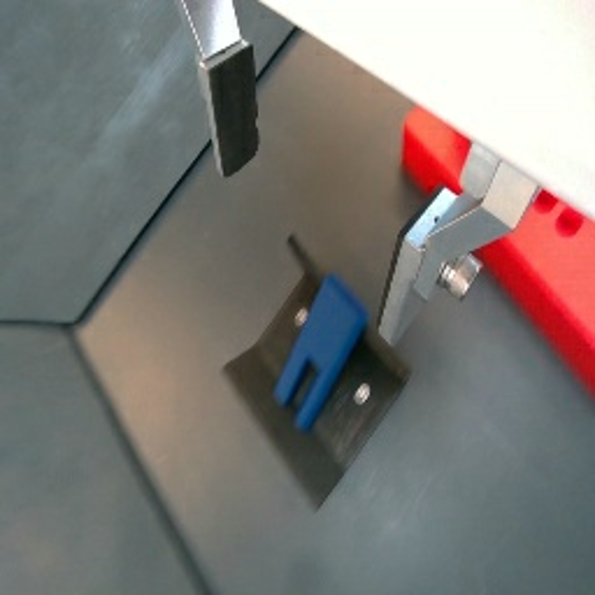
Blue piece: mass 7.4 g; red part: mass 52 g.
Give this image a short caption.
Gripper above a blue slotted piece
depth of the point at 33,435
Approximately 34.1 centimeters.
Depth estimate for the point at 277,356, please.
Approximately 34.1 centimeters.
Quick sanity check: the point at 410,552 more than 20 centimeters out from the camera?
Yes.
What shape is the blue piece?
It is a flat, elongated bar with a slot cut into one end, like a two-pronged fork.
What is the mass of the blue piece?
The blue piece has a mass of 7.4 g.
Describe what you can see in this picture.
A blue notched piece rests in a dark, angular holder with two screws on a grey surface, with metal gripper fingers above it and a red part with holes at the right.
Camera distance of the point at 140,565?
Approximately 31.2 centimeters.
